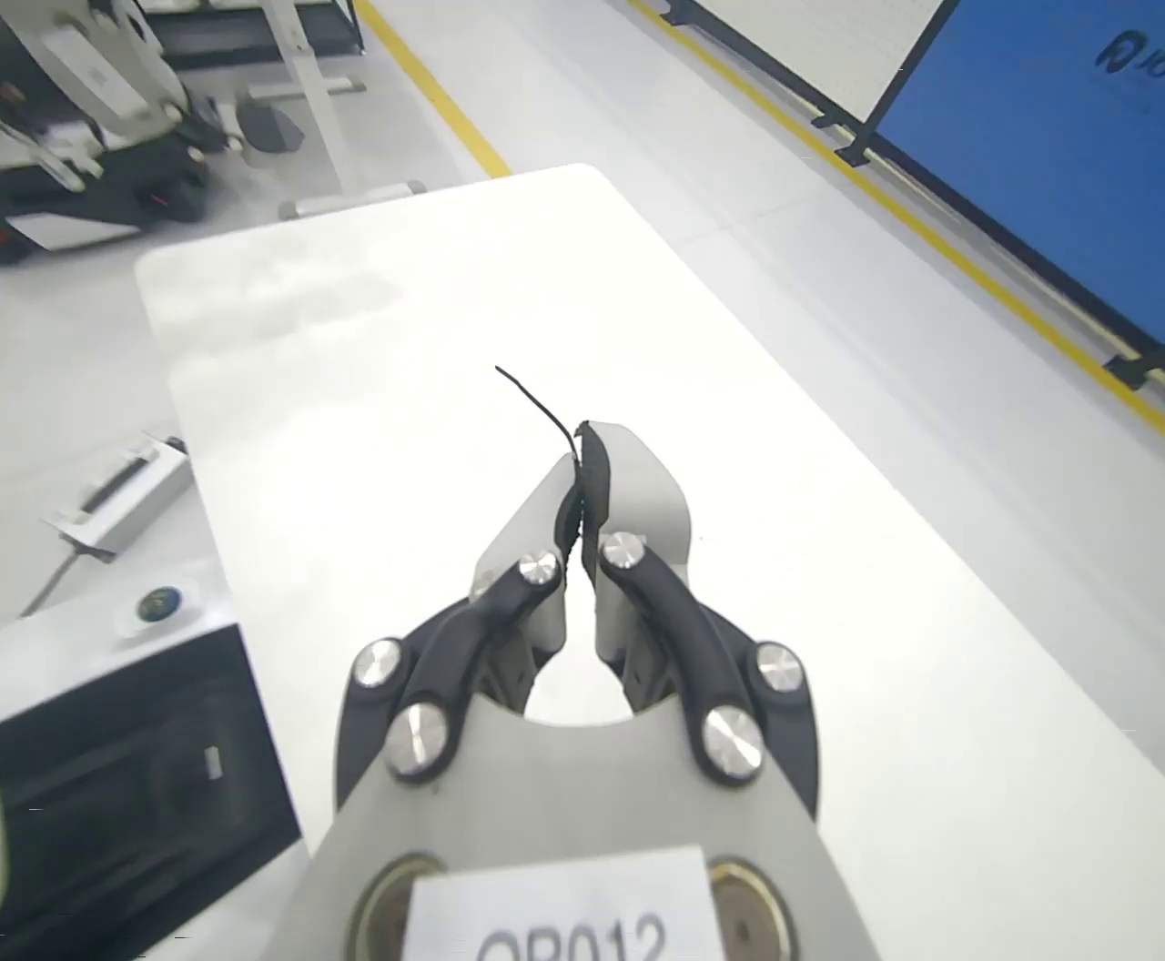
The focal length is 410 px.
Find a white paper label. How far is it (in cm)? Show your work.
Location: (644, 905)
Endpoints: (410, 903), (712, 903)
Span in the image = 712 - 410 = 302 px
Actual span ≈ 3.2 cm
Depth = focal length * actual span / span in the image = 410 * 3.2 / 302 = 4.3 cm
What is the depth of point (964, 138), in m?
1.321
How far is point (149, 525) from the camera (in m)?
0.700
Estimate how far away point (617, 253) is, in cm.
51.6
